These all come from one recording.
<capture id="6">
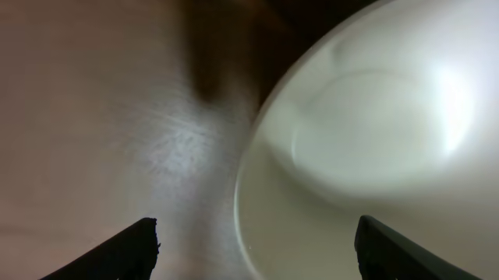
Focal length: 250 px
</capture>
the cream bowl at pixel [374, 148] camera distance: 7 in.
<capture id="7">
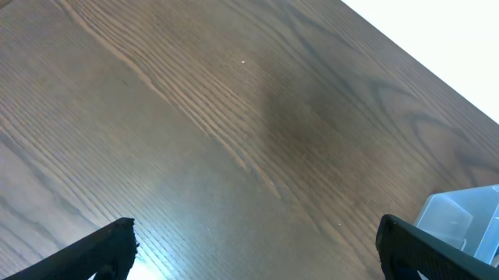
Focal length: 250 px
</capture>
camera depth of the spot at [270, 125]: 16 in.
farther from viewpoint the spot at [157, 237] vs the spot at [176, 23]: The spot at [176, 23].
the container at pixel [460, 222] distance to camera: 15 in.
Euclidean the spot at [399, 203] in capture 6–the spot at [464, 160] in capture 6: 2 in.
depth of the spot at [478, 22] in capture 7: 14 in.
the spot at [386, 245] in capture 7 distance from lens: 4 in.
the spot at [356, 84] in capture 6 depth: 6 in.
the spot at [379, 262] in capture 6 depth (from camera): 3 in.
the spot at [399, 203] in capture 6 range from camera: 7 in.
